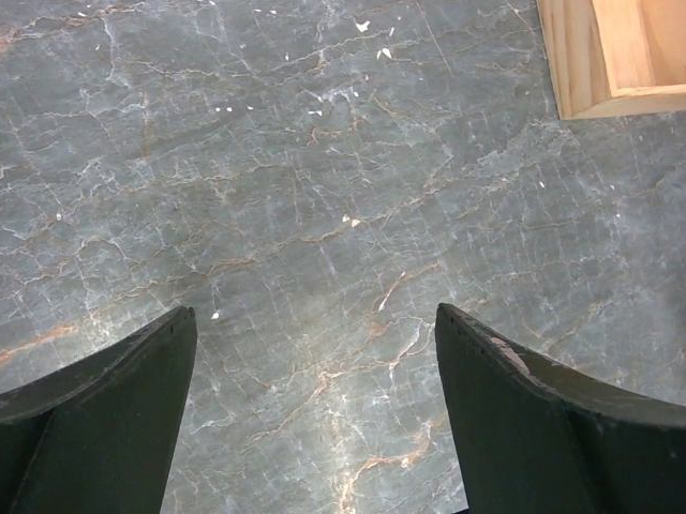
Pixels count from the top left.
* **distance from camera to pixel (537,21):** 385 mm
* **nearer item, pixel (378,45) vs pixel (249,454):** Pixel (249,454)
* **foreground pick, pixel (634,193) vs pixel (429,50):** Pixel (429,50)
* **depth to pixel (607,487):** 63 mm
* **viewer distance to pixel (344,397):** 303 mm
